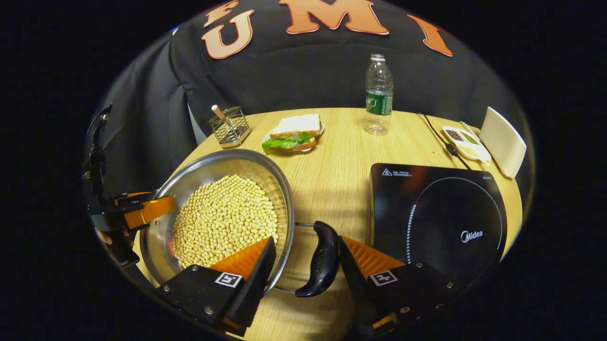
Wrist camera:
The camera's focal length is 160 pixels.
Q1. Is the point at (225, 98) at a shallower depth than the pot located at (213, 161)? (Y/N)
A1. N.

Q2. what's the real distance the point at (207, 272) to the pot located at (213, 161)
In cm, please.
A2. The distance is about 23.6 cm.

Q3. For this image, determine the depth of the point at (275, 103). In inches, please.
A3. Its depth is about 23.9 in.

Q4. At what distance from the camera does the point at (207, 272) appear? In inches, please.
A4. Close to 2.5 in.

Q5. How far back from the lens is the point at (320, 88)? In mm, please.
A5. 498 mm.

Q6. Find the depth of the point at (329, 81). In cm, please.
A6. 45.9 cm or so.

